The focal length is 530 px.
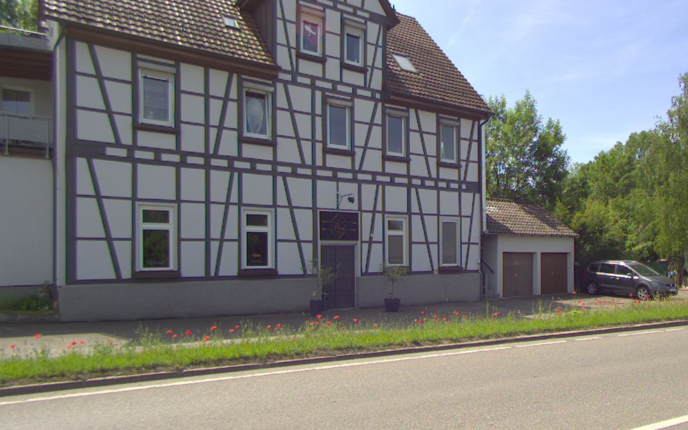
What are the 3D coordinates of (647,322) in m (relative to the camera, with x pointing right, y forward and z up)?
(6.40, 10.33, -2.15)

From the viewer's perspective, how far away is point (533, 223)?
25.9 metres

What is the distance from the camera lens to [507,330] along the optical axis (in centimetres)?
895

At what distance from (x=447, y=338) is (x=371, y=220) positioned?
12677mm

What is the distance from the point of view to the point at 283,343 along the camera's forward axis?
746 centimetres

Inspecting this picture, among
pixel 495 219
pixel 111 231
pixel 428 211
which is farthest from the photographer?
pixel 495 219

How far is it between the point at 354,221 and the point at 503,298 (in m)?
7.44

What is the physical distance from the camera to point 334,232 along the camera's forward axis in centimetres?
1993

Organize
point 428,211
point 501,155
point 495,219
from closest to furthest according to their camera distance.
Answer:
point 428,211 → point 495,219 → point 501,155

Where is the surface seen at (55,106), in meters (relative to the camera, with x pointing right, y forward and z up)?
(-7.94, 16.05, 2.86)

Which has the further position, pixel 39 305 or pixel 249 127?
pixel 249 127

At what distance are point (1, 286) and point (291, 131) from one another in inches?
387

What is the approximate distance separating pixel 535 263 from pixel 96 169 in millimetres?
19495

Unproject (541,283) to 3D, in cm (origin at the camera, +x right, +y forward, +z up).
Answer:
(1030, 2628, -340)

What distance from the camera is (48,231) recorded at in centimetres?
1731

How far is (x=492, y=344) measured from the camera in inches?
320

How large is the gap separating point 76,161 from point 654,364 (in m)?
15.5

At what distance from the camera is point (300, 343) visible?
7.47 meters

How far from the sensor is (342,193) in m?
20.2

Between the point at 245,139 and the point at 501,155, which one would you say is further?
the point at 501,155

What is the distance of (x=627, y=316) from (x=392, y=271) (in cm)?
961

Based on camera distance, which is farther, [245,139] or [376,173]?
[376,173]

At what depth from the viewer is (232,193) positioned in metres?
18.2
